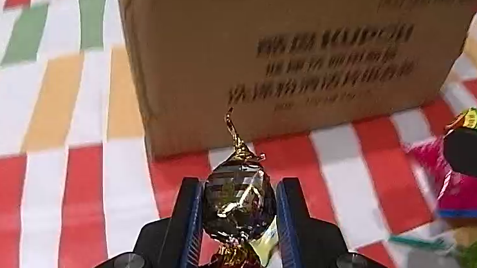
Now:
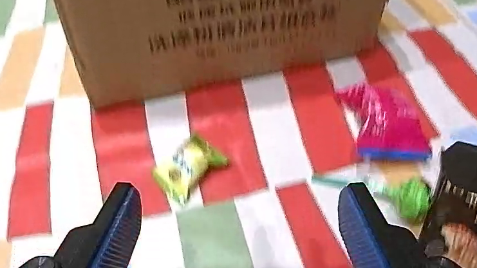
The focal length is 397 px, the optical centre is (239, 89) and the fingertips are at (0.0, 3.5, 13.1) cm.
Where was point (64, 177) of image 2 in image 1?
[120, 234]
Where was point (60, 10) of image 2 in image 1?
[135, 51]
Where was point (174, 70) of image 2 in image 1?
[246, 121]
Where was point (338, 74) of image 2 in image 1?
[404, 127]
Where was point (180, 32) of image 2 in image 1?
[264, 84]
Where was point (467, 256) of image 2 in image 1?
out of view
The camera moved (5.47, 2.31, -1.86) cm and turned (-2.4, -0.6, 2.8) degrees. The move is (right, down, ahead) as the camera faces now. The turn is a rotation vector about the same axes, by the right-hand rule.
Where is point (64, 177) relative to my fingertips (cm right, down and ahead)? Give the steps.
In image 1: (120, 234)
Lens distortion: too large to triangulate
Depth by eye ≈ 24.7 cm
Right of the camera ≈ -11.9 cm
Down from the camera ≈ 6.0 cm
From the fingertips = (right, down, depth) - fingertips = (-11.9, 6.0, 24.7) - (0.0, 3.5, 13.1) = (-11.9, 2.5, 11.6) cm
Between the fingers? no
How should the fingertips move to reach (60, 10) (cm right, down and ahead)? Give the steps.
In image 1: (135, 51)
Lens distortion: too large to triangulate
Depth by eye ≈ 21.5 cm
Right of the camera ≈ -10.6 cm
Down from the camera ≈ -4.7 cm
From the fingertips = (right, down, depth) - fingertips = (-10.6, -4.7, 21.5) - (0.0, 3.5, 13.1) = (-10.6, -8.2, 8.4) cm
Between the fingers? no
